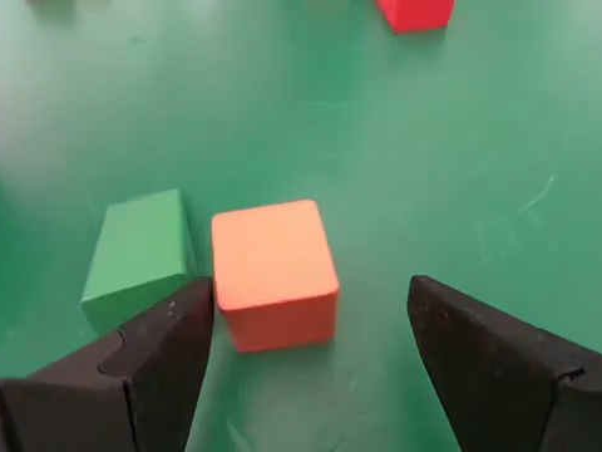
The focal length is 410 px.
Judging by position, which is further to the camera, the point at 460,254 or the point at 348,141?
the point at 348,141

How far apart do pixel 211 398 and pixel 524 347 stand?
8.3 cm

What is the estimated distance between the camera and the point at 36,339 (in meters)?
0.126

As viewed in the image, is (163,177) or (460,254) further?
(163,177)

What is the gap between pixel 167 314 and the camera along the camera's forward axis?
79 millimetres

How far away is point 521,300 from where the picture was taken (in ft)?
0.433

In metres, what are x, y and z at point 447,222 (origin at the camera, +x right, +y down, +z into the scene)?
(0.052, -0.001, 0.151)

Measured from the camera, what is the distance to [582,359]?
66 millimetres

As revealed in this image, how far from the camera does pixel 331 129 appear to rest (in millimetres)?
183

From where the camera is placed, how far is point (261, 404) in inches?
4.51

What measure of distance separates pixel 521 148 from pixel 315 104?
0.294 feet

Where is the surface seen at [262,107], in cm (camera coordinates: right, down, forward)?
(-1.9, -5.7, 19.4)

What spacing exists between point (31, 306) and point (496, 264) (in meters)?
0.159

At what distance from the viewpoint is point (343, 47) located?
223mm

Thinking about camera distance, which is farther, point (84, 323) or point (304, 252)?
point (84, 323)

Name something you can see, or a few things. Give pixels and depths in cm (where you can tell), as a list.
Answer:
- red cube [417, 11]
- green block [136, 258]: 11.6 cm

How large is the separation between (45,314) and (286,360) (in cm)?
8.4

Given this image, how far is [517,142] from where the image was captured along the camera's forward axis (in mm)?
175
